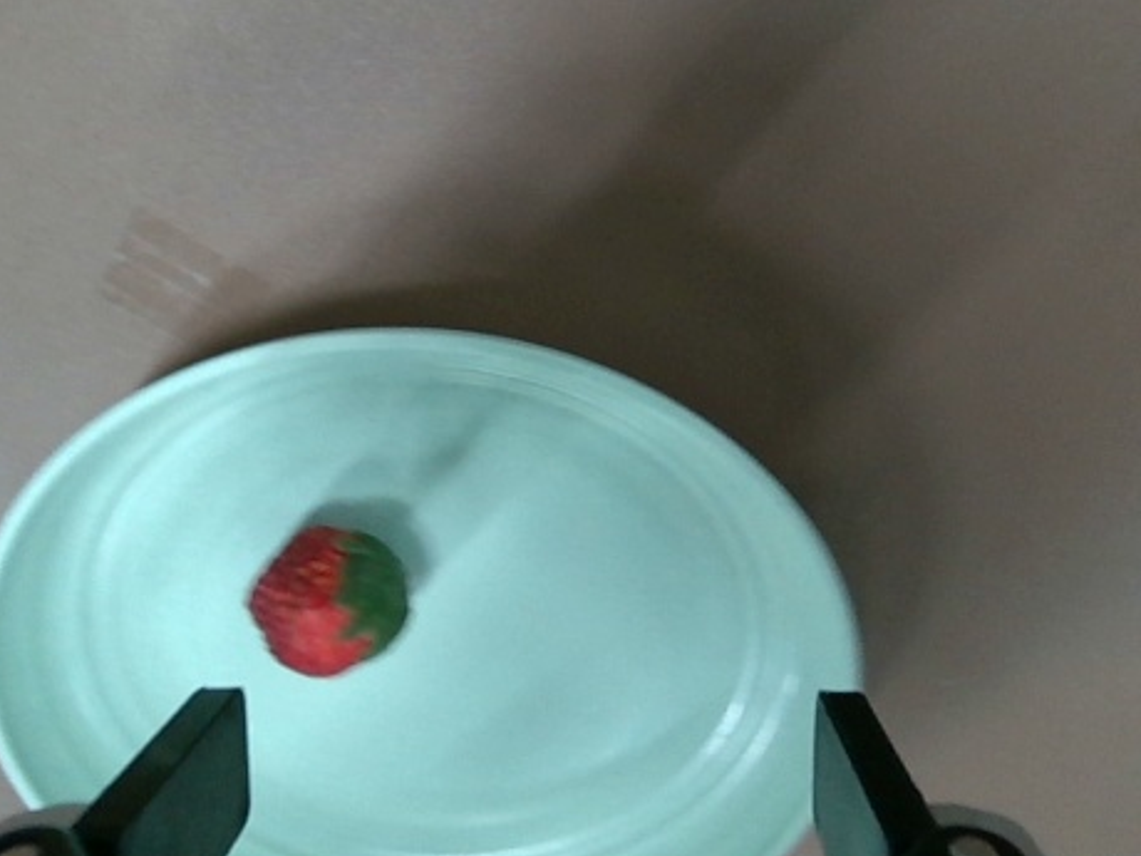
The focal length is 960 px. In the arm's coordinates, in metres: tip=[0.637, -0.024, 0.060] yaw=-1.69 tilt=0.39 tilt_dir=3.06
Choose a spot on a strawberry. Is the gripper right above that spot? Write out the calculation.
Strawberry: pixel (326, 604)
Spot straight below the gripper: (544, 506)
Gap right in the picture ~ -0.045 m
Gap up in the picture ~ -0.005 m
Picture right, in the arm's axes = (cos(yaw), sin(yaw)) = (cos(-1.69), sin(-1.69)) = (-0.119, -0.993)
Picture up, in the arm's axes = (-sin(yaw), cos(yaw)) = (0.993, -0.119)
Move = gap right * picture right + gap up * picture up = -0.045 * (-0.119, -0.993) + (-0.005) * (0.993, -0.119) = (0.000, 0.045) m
Goal = tip + move = (0.637, -0.024) + (0.000, 0.045) = (0.637, 0.021) m
Length of the move = sqrt(0.000**2 + 0.045**2) = 0.045 m
Lined up (within 0.02 m)? 0.045 >= 0.02, so no
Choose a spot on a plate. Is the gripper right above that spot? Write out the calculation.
Plate: pixel (574, 753)
Spot straight below the gripper: (544, 506)
Gap right in the picture ~ 0.004 m
Gap up in the picture ~ -0.077 m
Picture right, in the arm's axes = (cos(yaw), sin(yaw)) = (cos(-1.69), sin(-1.69)) = (-0.119, -0.993)
Picture up, in the arm's axes = (-sin(yaw), cos(yaw)) = (0.993, -0.119)
Move = gap right * picture right + gap up * picture up = 0.004 * (-0.119, -0.993) + (-0.077) * (0.993, -0.119) = (-0.077, 0.005) m
Goal = tip + move = (0.637, -0.024) + (-0.077, 0.005) = (0.560, -0.019) m
Length of the move = sqrt((-0.077)**2 + 0.005**2) = 0.077 m
Lined up (within 0.02 m)? 0.077 >= 0.02, so no
